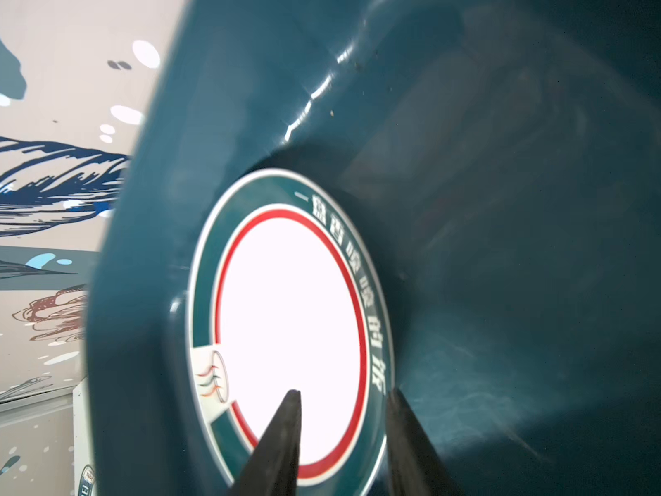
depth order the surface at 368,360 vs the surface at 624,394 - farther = surface at 368,360
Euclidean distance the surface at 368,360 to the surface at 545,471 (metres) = 0.072
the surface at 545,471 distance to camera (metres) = 0.094
